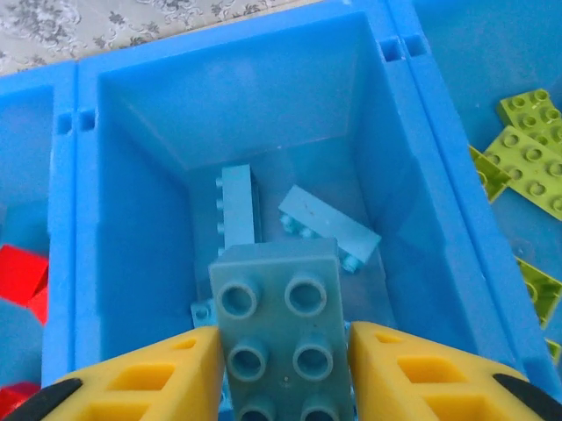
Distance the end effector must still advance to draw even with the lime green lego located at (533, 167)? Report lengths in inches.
5.6in

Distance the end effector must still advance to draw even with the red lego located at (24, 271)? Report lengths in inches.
4.5in

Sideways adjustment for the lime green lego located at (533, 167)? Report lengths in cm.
right 16.3cm

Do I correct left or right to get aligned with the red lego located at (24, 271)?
left

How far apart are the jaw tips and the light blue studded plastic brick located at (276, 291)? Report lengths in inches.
0.7in

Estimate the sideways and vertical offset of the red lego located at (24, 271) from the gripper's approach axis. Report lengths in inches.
left 6.7in, then down 2.3in

